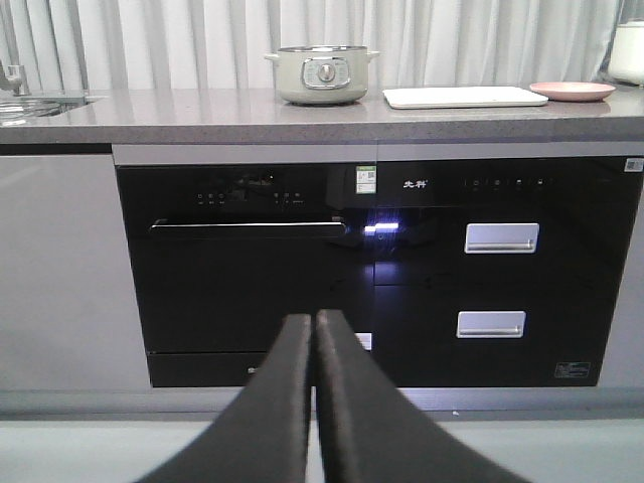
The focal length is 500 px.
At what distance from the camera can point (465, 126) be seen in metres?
1.06

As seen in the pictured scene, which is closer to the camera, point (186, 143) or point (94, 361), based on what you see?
point (186, 143)

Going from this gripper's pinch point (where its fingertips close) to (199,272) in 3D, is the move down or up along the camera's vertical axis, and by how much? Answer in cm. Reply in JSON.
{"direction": "down", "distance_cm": 9.5}

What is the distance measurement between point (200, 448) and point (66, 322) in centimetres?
135.4

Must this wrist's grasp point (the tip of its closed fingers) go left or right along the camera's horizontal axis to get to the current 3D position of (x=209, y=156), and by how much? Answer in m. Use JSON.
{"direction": "left", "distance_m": 0.224}

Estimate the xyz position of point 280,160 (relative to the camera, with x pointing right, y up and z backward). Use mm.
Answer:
(-67, 135, -1112)

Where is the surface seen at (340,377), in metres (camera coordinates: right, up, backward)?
(0.005, -0.027, -0.086)

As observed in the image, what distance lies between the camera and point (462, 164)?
1.11m

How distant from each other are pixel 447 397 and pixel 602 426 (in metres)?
0.42

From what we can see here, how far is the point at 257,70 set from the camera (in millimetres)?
1650

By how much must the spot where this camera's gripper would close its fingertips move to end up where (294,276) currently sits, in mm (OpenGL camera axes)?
(-39, -106, -1090)

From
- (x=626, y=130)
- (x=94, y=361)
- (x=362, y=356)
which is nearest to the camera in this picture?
(x=362, y=356)

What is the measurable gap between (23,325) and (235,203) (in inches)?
25.30

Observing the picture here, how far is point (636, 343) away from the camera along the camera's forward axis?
4.189 feet

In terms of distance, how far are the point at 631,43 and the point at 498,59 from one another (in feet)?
1.21

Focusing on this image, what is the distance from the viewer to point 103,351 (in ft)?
4.25

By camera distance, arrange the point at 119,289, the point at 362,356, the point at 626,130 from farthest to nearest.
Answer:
the point at 119,289 → the point at 626,130 → the point at 362,356

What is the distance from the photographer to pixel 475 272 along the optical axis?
120.9cm

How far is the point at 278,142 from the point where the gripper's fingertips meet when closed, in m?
1.00

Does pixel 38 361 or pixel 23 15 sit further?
pixel 23 15

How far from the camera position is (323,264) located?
1.20m

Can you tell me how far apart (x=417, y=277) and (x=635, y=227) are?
1.672ft

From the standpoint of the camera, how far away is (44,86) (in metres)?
1.67

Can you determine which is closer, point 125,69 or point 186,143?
point 186,143

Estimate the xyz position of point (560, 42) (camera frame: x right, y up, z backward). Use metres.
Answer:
(0.806, 0.572, -1.607)

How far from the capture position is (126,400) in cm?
137.3

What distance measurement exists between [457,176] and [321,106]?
1.263 ft
